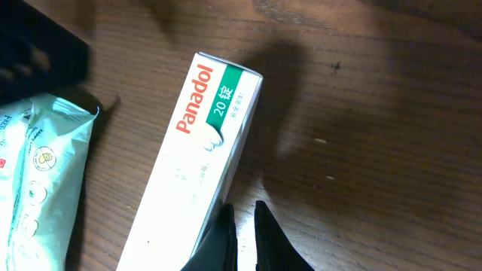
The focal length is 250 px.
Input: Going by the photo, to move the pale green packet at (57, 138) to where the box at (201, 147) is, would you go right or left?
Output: right
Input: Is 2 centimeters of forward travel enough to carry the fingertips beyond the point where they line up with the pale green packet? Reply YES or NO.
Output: NO
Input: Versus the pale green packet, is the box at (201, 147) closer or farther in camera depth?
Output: closer
